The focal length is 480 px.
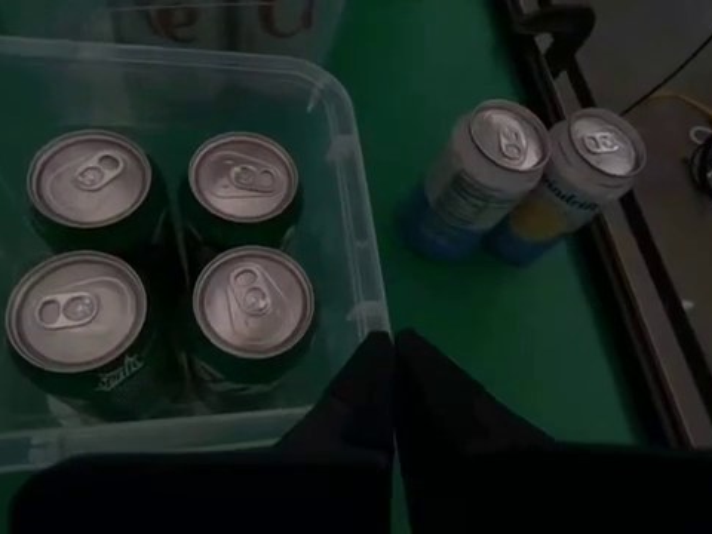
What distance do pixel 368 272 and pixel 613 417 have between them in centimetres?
28.0

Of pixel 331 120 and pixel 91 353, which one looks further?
pixel 331 120

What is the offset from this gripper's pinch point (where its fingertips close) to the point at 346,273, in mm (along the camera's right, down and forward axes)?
(-10, -16, 109)

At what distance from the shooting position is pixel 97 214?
8.53 inches

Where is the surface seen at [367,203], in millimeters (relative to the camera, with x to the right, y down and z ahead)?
(5, -29, 224)

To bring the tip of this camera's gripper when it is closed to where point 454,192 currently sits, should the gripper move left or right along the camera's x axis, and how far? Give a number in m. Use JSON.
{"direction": "right", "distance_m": 0.059}

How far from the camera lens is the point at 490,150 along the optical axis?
0.30 m

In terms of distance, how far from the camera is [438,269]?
0.40 m

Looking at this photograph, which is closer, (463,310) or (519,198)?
(519,198)

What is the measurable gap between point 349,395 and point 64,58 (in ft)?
0.80

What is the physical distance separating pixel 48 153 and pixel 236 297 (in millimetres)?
116

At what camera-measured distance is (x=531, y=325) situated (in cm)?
39.8

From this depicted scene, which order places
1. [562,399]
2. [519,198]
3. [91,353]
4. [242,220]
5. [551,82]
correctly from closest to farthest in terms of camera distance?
[91,353] → [242,220] → [519,198] → [562,399] → [551,82]

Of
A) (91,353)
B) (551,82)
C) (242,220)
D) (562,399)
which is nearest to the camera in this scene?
(91,353)

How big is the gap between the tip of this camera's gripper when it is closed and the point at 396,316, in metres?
0.26

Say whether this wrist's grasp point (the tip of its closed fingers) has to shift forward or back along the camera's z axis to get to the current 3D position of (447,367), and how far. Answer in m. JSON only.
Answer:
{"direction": "back", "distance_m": 0.024}

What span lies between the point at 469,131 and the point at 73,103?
8.97 inches

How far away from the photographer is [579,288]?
0.42 meters

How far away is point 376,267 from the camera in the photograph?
0.21 meters

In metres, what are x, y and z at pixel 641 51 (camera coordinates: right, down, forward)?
(1.234, -0.934, 2.146)

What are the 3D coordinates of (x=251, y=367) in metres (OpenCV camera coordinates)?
(-0.045, 0.043, 0.208)

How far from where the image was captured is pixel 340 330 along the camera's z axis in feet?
0.71

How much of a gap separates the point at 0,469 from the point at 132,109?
0.18 m

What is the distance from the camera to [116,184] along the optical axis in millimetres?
227

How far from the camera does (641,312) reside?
1.348 feet

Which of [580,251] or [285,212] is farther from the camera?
[580,251]

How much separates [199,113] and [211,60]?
0.03m
